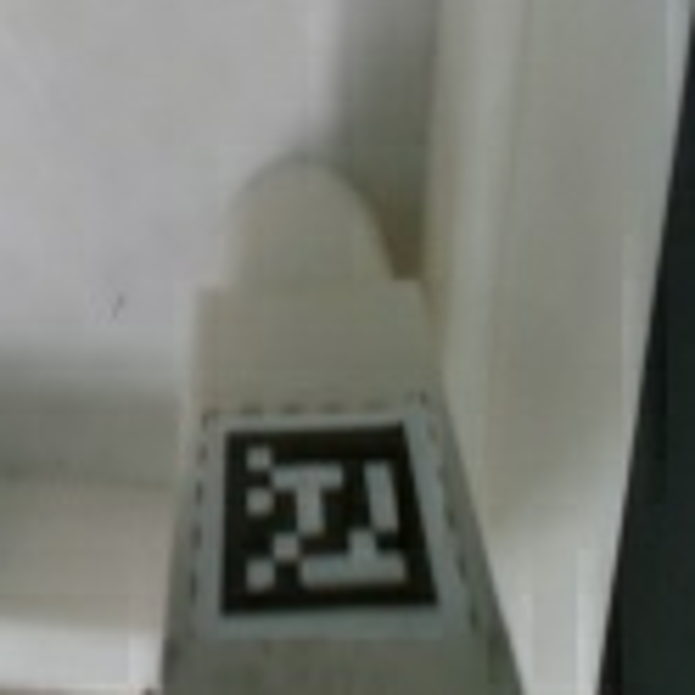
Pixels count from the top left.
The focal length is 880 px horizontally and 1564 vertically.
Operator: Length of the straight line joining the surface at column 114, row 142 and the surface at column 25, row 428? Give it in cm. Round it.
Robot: I get 3cm.
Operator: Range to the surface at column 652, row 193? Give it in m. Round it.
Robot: 0.12m.
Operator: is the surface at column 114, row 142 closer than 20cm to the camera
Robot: Yep.
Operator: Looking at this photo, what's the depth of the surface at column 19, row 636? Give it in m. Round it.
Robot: Close to 0.13m.
